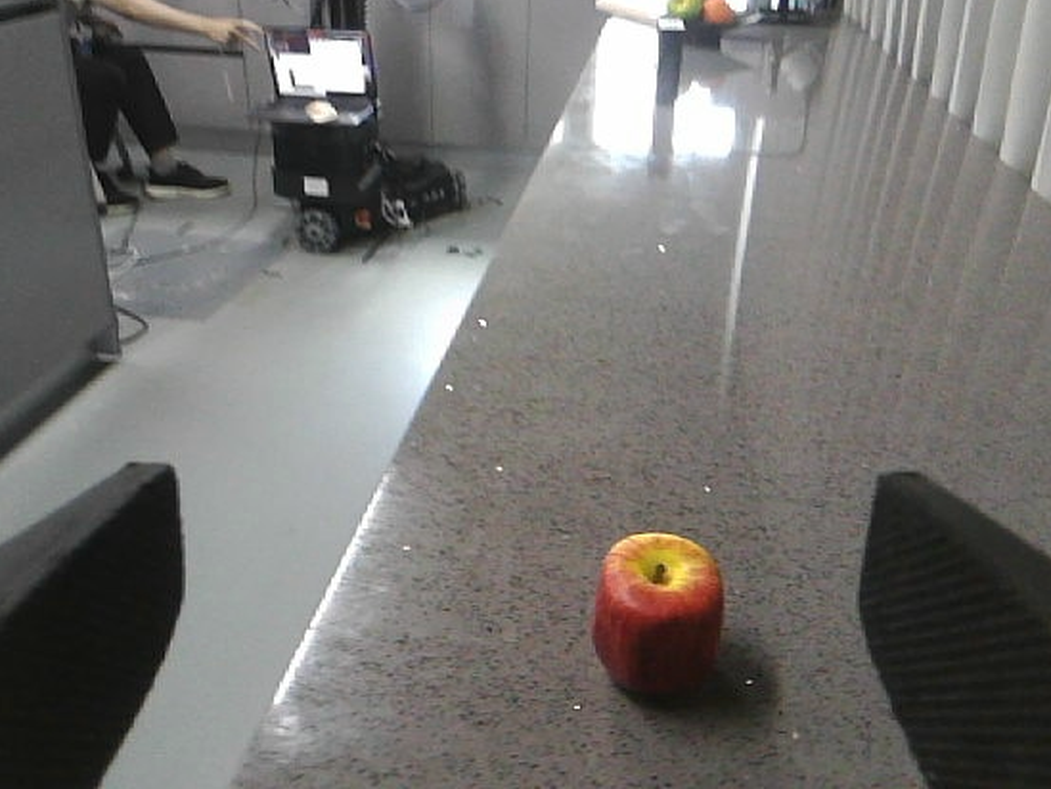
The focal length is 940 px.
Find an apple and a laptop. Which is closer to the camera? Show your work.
Apple: pixel (659, 606), depth ≈ 44.3 cm
Laptop: pixel (324, 69), depth ≈ 315.5 cm
Compare the depths: 44.3 < 315.5
Closer to the camera: apple
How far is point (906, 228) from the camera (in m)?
1.111
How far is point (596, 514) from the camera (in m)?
0.603
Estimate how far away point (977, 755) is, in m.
0.094
